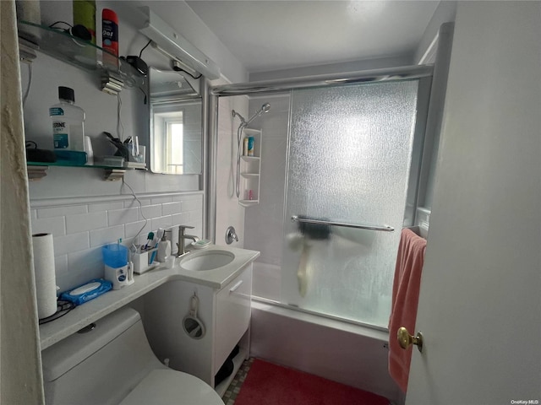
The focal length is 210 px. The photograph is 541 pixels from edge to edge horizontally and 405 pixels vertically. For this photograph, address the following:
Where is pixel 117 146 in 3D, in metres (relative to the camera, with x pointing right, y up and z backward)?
(-0.70, 0.26, -0.98)

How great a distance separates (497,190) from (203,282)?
42.4 inches

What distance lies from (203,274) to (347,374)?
1218mm

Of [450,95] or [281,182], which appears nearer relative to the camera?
[450,95]

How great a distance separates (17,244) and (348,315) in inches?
70.0

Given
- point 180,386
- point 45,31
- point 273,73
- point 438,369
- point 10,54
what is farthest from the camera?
point 273,73

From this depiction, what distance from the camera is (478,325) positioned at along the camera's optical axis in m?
0.40

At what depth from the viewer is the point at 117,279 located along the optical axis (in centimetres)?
93

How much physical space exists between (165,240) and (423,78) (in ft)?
5.86

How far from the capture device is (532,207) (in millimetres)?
312

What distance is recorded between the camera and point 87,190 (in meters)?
0.93

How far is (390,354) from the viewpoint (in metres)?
1.15

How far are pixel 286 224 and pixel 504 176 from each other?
4.55ft

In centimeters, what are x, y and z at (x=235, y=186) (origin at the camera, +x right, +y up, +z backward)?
(-37, 16, -227)

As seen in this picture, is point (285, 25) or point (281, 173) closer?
point (285, 25)

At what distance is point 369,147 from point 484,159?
3.54 ft

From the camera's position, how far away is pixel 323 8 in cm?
131

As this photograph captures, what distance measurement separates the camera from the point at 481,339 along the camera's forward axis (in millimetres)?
390

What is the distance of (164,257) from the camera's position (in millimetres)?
1213

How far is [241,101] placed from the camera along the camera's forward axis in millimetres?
2219

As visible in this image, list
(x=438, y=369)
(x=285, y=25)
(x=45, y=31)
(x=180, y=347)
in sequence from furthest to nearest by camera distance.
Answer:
(x=285, y=25)
(x=180, y=347)
(x=45, y=31)
(x=438, y=369)

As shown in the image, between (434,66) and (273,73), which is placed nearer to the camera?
(434,66)

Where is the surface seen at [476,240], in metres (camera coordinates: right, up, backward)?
(0.41, -0.08, -0.43)
